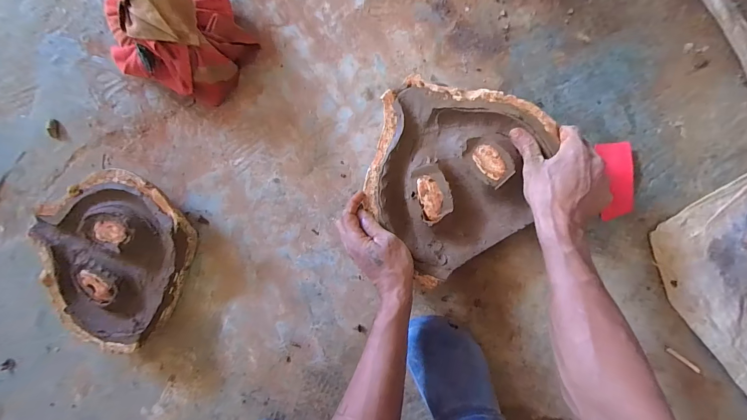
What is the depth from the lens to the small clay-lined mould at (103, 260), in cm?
55.4
